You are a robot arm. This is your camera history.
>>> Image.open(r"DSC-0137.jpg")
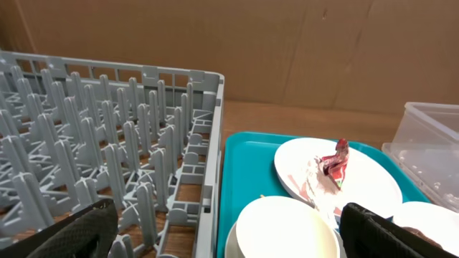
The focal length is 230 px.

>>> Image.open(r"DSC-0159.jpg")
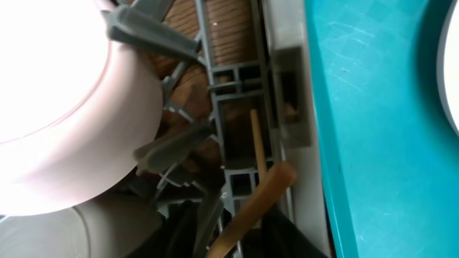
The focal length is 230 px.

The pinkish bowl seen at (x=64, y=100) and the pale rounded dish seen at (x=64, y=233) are 7 cm apart.
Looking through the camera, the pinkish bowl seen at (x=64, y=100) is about 9 cm away.
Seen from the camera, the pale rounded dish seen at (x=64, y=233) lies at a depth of 11 cm.
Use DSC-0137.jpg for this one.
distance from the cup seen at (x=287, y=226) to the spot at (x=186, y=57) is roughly 48 cm
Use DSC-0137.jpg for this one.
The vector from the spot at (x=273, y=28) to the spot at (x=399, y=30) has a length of 30 cm.
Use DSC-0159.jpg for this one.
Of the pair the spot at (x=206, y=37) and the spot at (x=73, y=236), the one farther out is the spot at (x=206, y=37).
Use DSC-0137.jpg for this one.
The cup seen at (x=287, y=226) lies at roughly 19 cm from the camera.
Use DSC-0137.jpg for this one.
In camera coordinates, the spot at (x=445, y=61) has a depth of 58 cm.
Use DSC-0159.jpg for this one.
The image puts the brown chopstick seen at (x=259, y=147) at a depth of 16 cm.
